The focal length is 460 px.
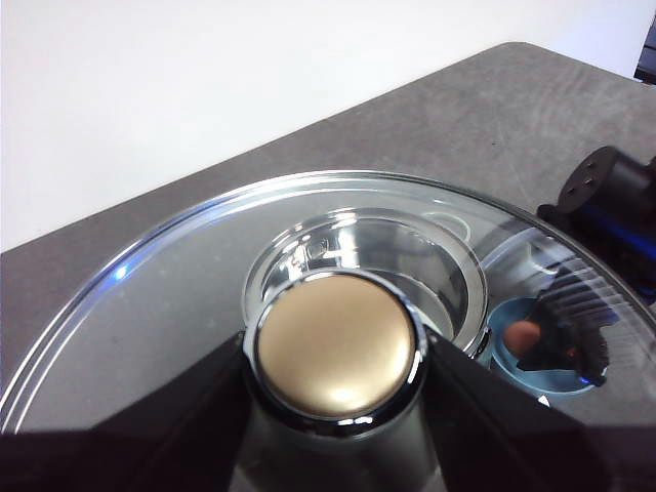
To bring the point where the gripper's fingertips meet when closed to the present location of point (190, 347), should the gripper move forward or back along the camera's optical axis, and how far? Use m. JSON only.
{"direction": "forward", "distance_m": 0.052}

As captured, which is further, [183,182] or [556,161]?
[183,182]

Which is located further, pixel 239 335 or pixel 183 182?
pixel 183 182

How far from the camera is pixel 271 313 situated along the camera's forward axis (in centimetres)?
10.7

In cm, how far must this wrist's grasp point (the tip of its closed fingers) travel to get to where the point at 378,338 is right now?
3.5

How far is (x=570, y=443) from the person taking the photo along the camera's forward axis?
0.059 m

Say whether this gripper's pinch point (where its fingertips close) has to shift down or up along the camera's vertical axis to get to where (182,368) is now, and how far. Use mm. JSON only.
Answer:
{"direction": "down", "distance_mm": 21}

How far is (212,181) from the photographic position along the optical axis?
33.51 inches

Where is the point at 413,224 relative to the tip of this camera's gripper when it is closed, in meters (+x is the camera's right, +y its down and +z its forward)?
(0.034, -0.036, 0.070)

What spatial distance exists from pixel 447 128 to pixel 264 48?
364mm

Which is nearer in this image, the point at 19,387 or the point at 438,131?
the point at 19,387

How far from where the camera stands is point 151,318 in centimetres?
18.3

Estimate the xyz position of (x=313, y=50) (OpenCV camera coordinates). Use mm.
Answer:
(-42, -364, 867)

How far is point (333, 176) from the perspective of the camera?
20.7cm

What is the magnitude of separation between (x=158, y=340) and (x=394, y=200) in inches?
4.43

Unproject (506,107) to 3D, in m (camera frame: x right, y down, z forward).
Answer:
(0.337, -0.274, 0.919)

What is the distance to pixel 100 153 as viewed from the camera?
75.9 centimetres

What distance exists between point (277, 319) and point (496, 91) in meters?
0.988

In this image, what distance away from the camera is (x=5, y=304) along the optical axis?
688mm

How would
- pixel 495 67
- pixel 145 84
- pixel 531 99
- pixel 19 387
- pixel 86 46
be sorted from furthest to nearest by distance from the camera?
pixel 495 67 → pixel 531 99 → pixel 145 84 → pixel 86 46 → pixel 19 387

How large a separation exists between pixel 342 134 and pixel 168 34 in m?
0.349

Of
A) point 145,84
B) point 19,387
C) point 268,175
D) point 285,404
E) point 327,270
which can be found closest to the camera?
point 285,404

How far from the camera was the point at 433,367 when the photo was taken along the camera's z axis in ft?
0.352

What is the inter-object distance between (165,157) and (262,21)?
287 mm

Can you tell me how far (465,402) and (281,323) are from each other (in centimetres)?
4.2

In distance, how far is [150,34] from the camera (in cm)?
69.9

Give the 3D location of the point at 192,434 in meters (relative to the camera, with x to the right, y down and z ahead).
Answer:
(-0.026, 0.034, 0.084)
